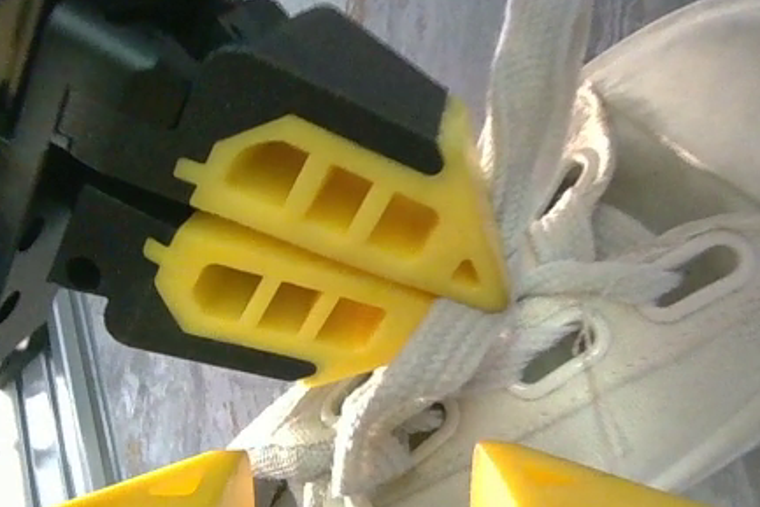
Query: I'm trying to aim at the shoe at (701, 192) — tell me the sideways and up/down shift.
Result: That's 7.1 centimeters to the right and 1.7 centimeters up.
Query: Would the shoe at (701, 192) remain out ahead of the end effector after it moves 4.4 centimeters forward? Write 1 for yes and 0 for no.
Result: 1
